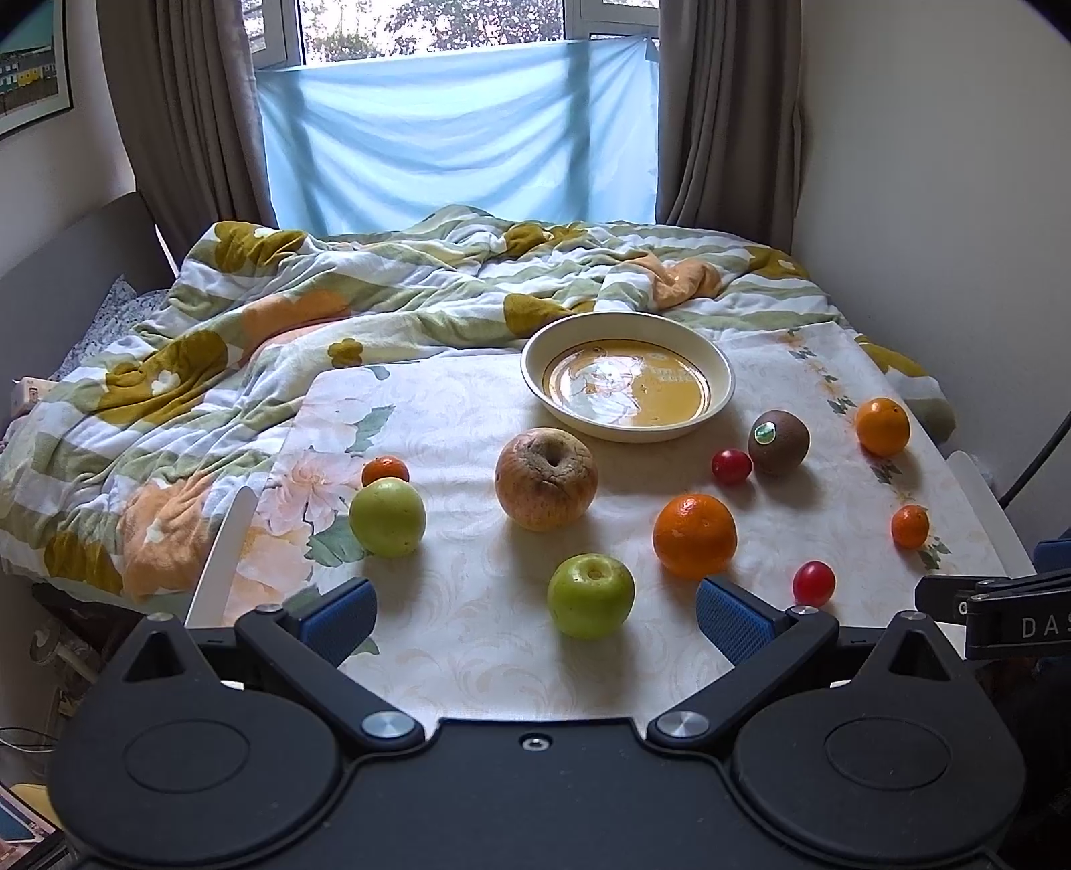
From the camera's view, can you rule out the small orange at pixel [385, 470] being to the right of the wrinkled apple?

Yes.

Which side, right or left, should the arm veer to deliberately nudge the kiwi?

Right.

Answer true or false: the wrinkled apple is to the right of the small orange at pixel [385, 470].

True.

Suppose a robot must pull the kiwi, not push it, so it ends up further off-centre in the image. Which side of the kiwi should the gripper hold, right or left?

Right.

